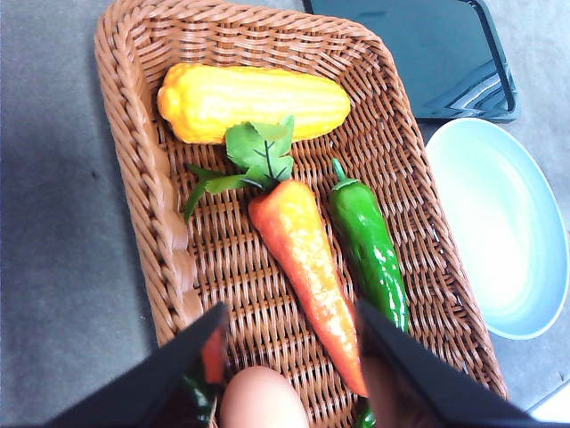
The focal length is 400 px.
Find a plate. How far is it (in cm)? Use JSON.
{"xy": [503, 216], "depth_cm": 40.6}
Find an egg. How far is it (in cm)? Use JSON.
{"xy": [260, 399], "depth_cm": 20.5}
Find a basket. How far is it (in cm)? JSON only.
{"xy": [210, 260], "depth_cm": 24.3}
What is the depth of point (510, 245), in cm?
39.9
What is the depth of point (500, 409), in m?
0.071
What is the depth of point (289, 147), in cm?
25.0
